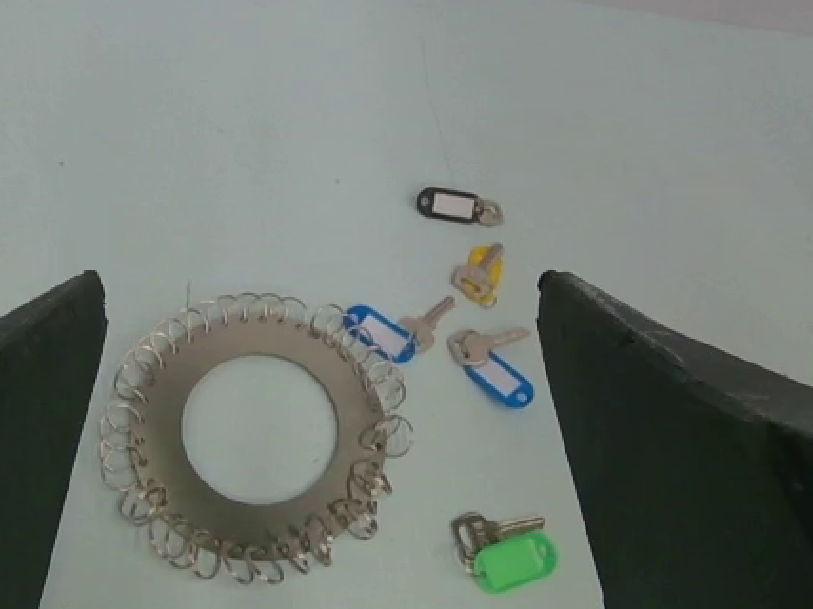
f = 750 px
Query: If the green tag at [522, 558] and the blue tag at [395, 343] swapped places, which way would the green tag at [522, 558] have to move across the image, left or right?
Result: left
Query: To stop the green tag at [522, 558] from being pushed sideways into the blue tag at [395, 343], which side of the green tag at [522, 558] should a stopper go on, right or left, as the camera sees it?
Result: left
